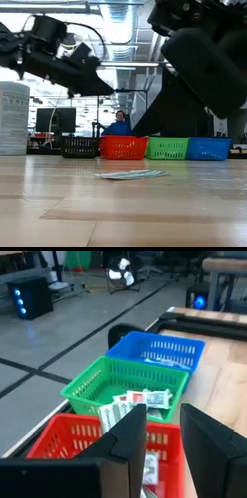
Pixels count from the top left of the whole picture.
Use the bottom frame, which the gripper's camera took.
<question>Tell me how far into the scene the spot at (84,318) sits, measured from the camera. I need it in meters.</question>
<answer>3.20 meters</answer>
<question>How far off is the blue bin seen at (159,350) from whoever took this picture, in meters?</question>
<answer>0.45 meters</answer>
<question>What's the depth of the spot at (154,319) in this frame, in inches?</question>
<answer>113 inches</answer>
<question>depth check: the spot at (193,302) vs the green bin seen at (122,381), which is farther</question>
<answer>the spot at (193,302)</answer>
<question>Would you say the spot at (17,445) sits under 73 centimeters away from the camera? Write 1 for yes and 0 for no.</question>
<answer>1</answer>
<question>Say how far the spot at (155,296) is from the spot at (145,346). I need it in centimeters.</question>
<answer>348 centimeters</answer>
